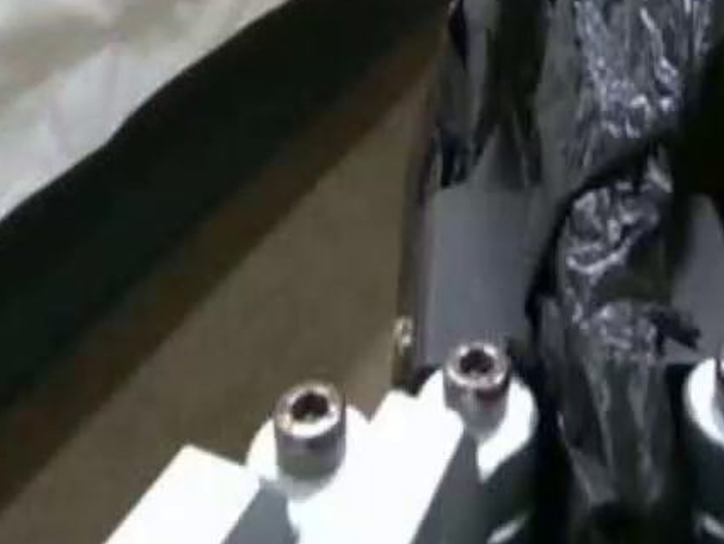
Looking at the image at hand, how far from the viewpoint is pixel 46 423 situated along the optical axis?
0.698m

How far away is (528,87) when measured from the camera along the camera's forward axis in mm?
118

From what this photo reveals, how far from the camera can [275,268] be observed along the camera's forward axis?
829mm

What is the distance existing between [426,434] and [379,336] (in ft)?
2.265

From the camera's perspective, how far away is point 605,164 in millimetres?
96

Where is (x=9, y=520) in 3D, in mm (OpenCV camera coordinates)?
(-250, 132, 653)

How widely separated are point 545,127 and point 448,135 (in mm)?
37

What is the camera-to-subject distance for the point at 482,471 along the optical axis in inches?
3.52

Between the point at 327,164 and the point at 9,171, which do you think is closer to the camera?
the point at 9,171

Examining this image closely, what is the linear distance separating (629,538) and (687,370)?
15 mm

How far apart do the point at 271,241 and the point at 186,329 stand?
0.392ft

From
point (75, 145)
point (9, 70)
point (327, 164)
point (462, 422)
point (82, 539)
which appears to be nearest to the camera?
point (462, 422)

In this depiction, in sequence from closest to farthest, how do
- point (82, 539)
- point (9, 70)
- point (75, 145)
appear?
point (9, 70), point (75, 145), point (82, 539)

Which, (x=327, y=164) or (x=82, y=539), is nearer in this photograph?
(x=82, y=539)

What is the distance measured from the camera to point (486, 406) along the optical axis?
0.091 meters

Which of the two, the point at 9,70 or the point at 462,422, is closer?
the point at 462,422

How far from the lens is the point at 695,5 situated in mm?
103

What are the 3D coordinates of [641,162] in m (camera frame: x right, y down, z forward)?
(0.034, -0.010, 0.097)

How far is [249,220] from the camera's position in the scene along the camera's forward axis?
867 mm

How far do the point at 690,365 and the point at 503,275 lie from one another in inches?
1.02

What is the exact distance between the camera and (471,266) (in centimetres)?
10.7

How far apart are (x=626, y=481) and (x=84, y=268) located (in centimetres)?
43.1

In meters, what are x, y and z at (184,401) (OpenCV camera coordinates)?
(-0.142, 0.078, 0.724)
